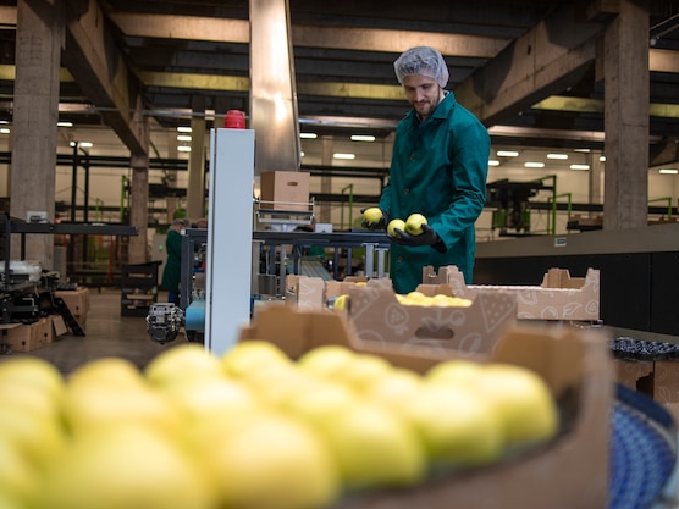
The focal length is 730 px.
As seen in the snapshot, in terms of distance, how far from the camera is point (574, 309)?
2.32m

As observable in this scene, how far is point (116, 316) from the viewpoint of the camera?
1140cm

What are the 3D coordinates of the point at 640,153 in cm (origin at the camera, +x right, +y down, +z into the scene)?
(359, -121, 881)

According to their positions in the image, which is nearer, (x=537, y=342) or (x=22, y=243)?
(x=537, y=342)

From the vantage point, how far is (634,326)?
6965 mm

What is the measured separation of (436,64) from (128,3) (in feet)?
29.1

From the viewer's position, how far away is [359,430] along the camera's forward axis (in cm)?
53

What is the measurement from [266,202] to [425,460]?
3.24 m

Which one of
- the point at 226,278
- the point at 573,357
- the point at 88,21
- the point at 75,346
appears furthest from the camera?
the point at 88,21

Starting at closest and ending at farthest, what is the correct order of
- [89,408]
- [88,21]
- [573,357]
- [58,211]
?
[89,408], [573,357], [88,21], [58,211]

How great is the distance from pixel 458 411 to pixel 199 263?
8.45 metres

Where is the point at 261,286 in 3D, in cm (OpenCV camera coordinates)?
(-57, 23, 538)

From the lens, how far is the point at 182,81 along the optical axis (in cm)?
1373

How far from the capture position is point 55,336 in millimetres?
8058

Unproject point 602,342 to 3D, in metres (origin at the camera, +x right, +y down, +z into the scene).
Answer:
(0.24, 0.08, 0.68)

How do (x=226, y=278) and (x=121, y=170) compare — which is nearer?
(x=226, y=278)

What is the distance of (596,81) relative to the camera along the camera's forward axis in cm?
949

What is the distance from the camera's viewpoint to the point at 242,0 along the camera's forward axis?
9.80 meters

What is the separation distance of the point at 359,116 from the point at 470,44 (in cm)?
647

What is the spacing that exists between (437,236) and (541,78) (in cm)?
846

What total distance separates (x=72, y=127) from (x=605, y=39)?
17357mm

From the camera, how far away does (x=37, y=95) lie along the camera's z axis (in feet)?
27.5

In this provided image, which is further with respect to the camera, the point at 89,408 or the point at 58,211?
the point at 58,211
